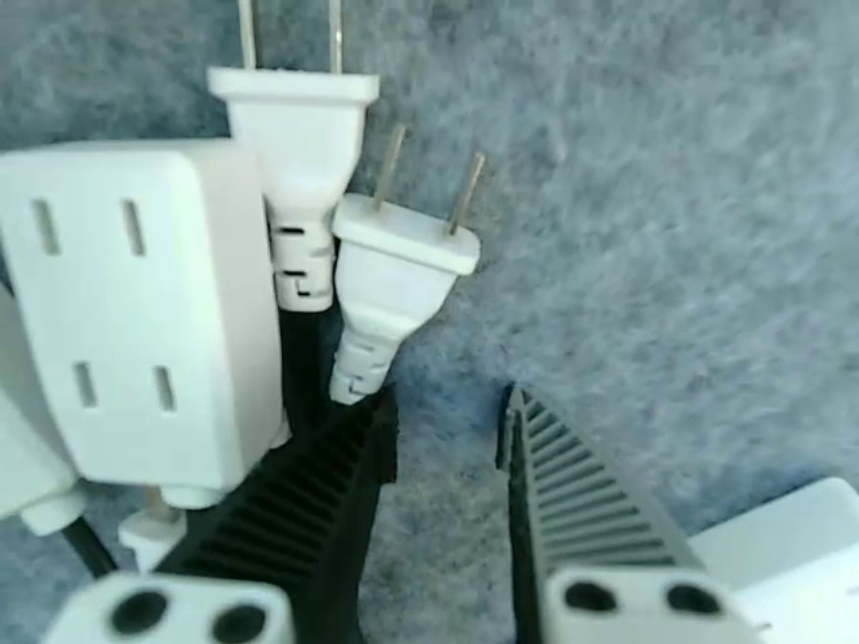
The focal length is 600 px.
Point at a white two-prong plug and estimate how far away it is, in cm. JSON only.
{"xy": [400, 262], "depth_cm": 10.8}
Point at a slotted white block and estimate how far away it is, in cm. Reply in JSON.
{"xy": [136, 240], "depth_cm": 8.4}
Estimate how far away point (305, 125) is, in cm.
9.5
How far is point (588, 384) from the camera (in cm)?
12.9
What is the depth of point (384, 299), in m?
0.110
